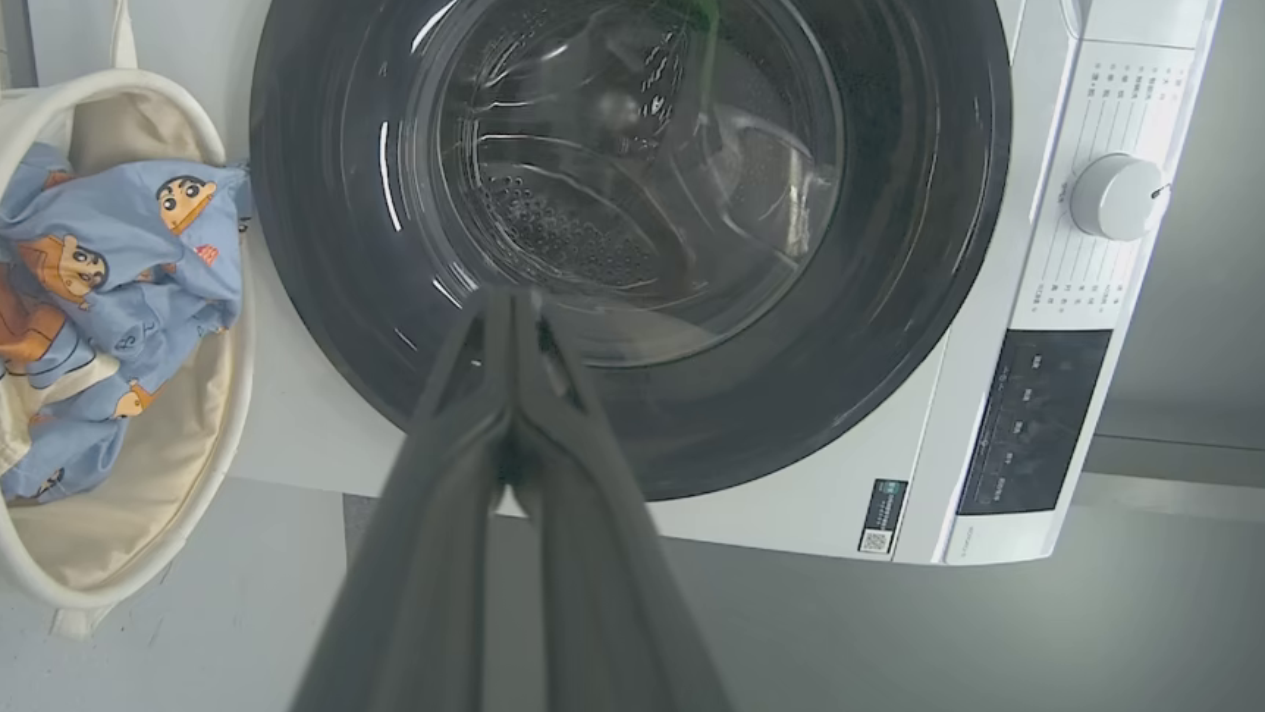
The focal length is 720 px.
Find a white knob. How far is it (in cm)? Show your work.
Location: (1117, 194)
Edges: (1106, 238), (1129, 154)
Span in the image = sqrt((1129 - 1106)^2 + (238 - 154)^2) = 87 px
Actual span: about 6.4 cm
Depth = focal length * actual span / span in the image = 720 * 6.4 / 87 = 53.0 cm
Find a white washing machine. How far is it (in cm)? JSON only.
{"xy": [681, 18], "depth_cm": 52.8}
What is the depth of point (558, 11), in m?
0.54
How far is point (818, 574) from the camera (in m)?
1.31
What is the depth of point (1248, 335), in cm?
116.9
